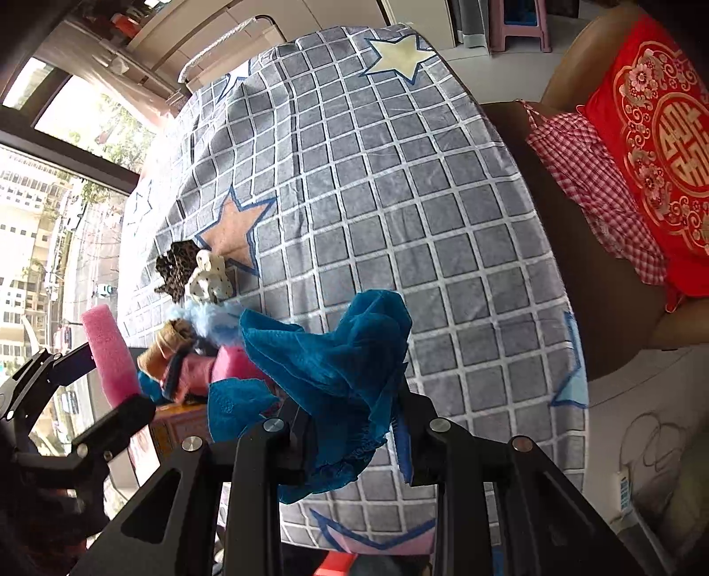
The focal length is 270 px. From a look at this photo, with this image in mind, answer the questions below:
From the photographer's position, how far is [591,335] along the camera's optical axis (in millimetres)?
246

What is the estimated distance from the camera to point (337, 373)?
80 mm

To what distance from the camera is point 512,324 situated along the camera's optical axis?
209 millimetres

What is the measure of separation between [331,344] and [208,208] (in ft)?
1.265

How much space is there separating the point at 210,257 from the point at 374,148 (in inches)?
9.01

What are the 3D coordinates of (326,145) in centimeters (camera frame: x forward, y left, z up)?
(29.5, 3.8, 19.4)

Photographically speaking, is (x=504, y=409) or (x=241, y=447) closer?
(x=241, y=447)

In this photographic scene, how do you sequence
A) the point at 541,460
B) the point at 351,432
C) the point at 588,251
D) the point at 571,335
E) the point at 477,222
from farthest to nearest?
1. the point at 588,251
2. the point at 477,222
3. the point at 571,335
4. the point at 351,432
5. the point at 541,460

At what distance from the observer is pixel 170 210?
0.369m

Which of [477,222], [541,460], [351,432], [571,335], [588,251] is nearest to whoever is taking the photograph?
[541,460]

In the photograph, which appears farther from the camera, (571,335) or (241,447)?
(571,335)

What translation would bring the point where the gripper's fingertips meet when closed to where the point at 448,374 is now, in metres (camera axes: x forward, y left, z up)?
(0.096, -0.078, -0.026)

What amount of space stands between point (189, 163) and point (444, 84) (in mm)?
449

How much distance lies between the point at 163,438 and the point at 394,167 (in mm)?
335

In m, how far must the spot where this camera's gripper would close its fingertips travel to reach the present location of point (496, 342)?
0.145

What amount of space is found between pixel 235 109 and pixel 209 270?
0.914 ft

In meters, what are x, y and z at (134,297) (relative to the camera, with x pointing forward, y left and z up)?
(0.406, 0.439, 0.011)

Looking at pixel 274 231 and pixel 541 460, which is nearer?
pixel 541 460

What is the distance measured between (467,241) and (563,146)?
0.292m

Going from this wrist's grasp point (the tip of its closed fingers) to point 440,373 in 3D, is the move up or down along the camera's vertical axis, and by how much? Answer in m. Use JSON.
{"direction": "down", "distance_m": 0.026}

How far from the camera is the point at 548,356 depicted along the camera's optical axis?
0.192 m

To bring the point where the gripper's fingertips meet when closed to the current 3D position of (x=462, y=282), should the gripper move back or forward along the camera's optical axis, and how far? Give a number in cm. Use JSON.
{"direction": "forward", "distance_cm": 10.0}

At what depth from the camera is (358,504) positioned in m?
0.230

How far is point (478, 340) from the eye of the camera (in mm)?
219

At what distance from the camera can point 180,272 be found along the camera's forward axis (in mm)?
324

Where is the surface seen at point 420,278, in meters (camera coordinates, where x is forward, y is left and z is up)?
(0.243, -0.057, 0.023)

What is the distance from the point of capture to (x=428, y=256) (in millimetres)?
243
